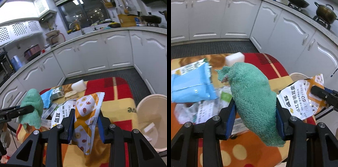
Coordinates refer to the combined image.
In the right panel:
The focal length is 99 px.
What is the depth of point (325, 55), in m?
0.563
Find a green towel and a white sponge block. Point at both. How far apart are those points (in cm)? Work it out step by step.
Green towel: pixel (254, 95), depth: about 10.0 cm
White sponge block: pixel (235, 58), depth: about 30.6 cm
Difference in the image plane: about 9.8 cm
Depth difference = 30.6 - 10.0 = 20.6 cm
Distance = sqrt(difference in the image plane^2 + depth difference^2) = sqrt(9.8^2 + 20.6^2) = 22.8 cm
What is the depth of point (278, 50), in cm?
99.5
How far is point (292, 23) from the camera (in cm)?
76.3
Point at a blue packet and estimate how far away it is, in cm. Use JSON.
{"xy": [192, 84], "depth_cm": 17.3}
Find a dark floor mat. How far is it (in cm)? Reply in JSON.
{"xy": [205, 49], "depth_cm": 113.1}
